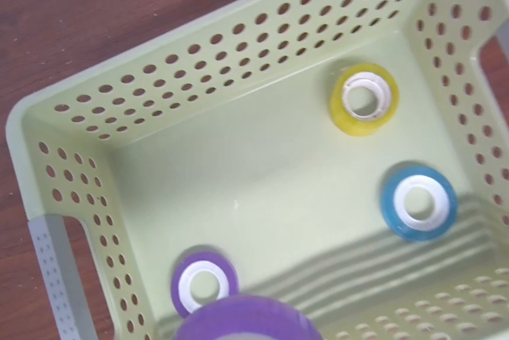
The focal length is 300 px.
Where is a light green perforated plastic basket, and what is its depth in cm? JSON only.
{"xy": [187, 146], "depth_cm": 25.3}
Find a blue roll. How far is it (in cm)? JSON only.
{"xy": [418, 177], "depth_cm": 23.6}
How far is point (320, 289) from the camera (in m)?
0.24
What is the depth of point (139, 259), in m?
0.24
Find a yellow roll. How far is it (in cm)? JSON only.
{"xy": [365, 75], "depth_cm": 23.8}
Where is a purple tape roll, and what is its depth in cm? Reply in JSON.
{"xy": [244, 324], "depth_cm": 8.2}
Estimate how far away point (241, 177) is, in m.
0.25
